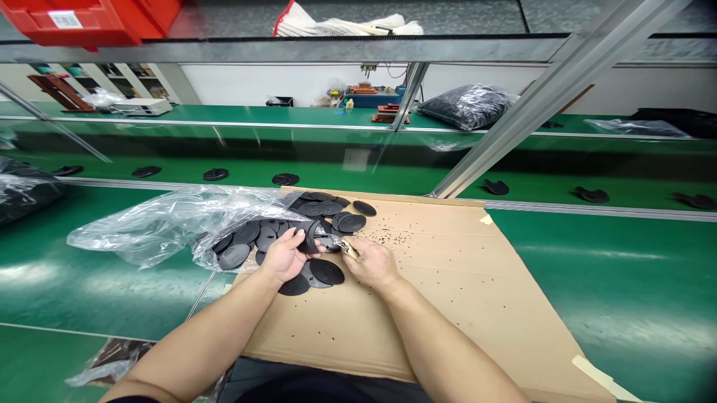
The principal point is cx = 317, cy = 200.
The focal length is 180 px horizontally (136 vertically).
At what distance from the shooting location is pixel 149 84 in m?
2.25

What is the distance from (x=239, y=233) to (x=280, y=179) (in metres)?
0.26

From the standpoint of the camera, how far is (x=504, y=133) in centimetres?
29.5

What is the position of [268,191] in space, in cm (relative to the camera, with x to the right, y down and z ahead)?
(-12.9, -3.1, 45.9)

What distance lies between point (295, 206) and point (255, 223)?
110 millimetres

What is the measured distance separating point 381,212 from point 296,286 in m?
0.30

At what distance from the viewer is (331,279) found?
327 mm

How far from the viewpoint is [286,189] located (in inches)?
19.44

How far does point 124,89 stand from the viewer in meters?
2.18

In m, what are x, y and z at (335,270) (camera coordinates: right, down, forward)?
(0.033, 0.182, 0.342)

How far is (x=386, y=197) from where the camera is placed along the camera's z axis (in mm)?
488

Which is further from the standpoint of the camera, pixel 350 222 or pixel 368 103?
pixel 368 103

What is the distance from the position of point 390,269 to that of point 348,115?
1.59 meters

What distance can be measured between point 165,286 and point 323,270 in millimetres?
301

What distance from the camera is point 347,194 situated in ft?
1.65

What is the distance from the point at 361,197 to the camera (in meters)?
0.50

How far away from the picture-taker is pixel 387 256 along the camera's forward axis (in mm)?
286

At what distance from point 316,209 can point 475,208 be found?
41.7cm

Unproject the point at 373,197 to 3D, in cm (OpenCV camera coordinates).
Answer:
(15.4, -1.0, 49.1)
